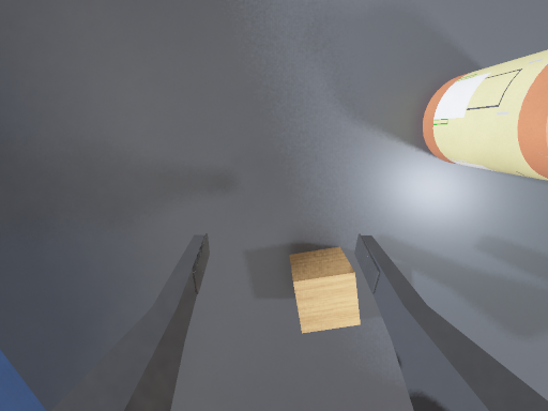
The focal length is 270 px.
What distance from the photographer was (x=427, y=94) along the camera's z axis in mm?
211

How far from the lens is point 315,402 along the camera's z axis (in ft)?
0.96

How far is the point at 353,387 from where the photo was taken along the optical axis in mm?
288

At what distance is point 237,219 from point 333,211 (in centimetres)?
8.4

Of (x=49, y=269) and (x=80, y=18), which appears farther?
(x=49, y=269)

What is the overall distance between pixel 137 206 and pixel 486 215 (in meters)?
0.30

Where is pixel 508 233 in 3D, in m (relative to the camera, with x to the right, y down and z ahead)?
(0.210, 0.025, 0.242)

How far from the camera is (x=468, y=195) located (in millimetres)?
233

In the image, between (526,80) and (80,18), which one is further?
(80,18)

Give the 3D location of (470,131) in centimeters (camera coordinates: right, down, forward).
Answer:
(12.0, -4.6, 16.6)

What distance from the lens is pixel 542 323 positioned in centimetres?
26.8

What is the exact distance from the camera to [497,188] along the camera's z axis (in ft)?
0.76

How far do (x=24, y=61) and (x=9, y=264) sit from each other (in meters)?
0.18

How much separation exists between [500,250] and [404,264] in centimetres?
8.7

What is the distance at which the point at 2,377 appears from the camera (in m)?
0.42

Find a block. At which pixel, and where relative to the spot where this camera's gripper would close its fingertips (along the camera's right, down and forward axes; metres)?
(324, 290), offset (0.033, 0.044, 0.058)

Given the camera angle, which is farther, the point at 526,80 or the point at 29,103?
the point at 29,103

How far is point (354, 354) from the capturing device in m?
0.28
